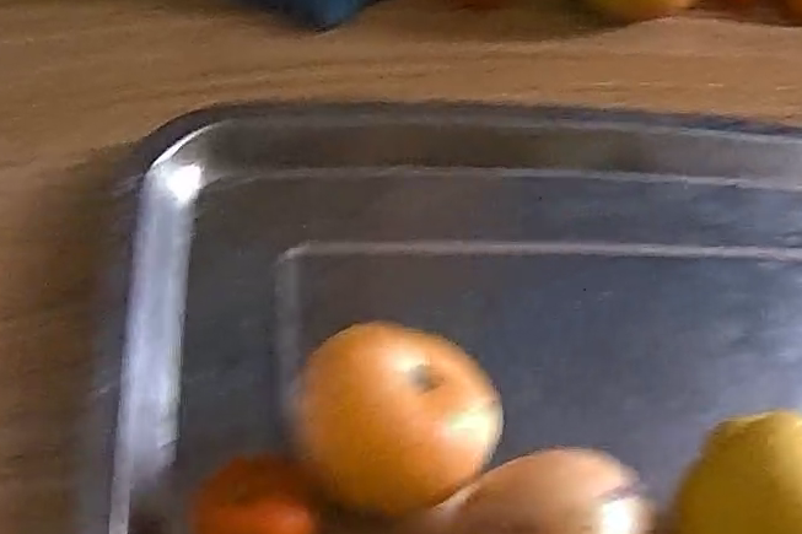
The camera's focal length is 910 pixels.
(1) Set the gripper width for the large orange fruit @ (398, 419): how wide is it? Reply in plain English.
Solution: A gripper closing on the large orange fruit @ (398, 419) needs an opening of about 4.9 cm.
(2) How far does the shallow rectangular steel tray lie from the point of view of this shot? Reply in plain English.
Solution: In camera coordinates, the shallow rectangular steel tray has a depth of 28.8 cm.
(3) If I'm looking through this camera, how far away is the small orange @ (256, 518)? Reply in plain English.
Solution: The small orange @ (256, 518) has a depth from the camera of 20.7 cm.
